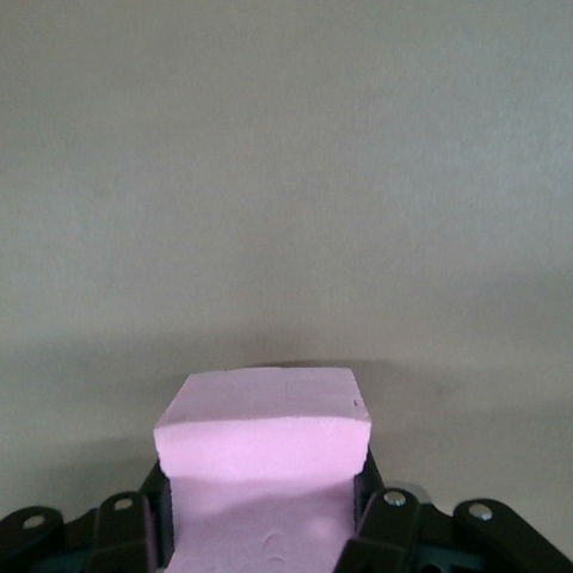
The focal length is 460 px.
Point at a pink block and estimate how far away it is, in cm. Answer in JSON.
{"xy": [263, 447], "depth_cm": 12.9}
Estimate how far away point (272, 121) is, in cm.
20.1
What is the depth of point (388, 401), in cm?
20.7
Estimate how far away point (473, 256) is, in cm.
20.1
